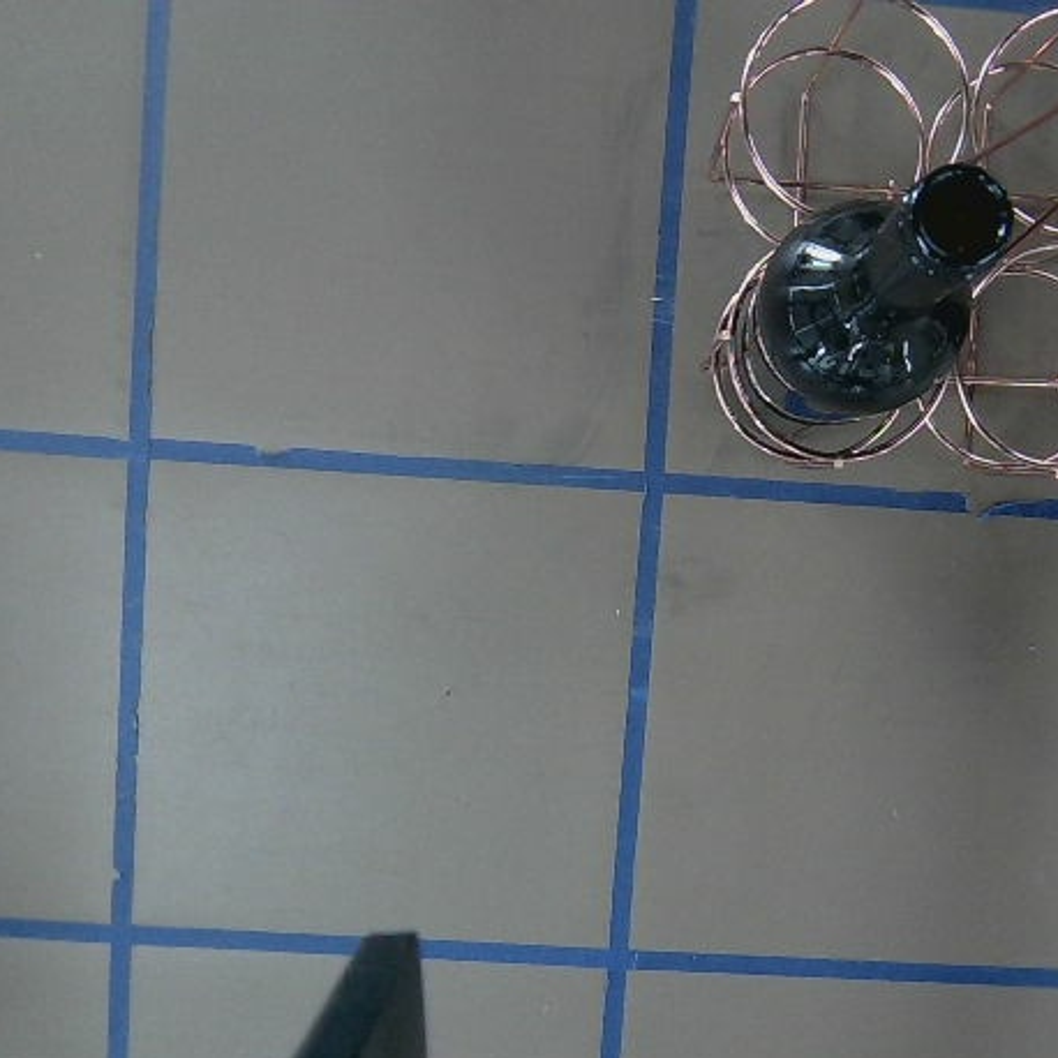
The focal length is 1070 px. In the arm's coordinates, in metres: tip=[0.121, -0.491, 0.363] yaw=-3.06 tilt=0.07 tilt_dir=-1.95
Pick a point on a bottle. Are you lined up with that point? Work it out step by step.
Bottle: pixel (865, 301)
Where the gripper would land: (664, 653)
Gap right in the picture ≈ 0.057 m
Gap up in the picture ≈ 0.132 m
Picture right, in the arm's axes = (cos(yaw), sin(yaw)) = (cos(-3.06), sin(-3.06)) = (-0.997, -0.082)
Picture up, in the arm's axes = (-sin(yaw), cos(yaw)) = (0.082, -0.997)
Move = gap right × picture right + gap up × picture up = 0.057 × (-0.997, -0.082) + 0.132 × (0.082, -0.997) = (-0.046, -0.136) m
Goal = tip + move = (0.121, -0.491) + (-0.046, -0.136) = (0.075, -0.627) m
Distance to move = √((-0.046)² + (-0.136)²) = 0.144 m
Lined up (within 0.02 m)? 0.144 ≥ 0.02, so no
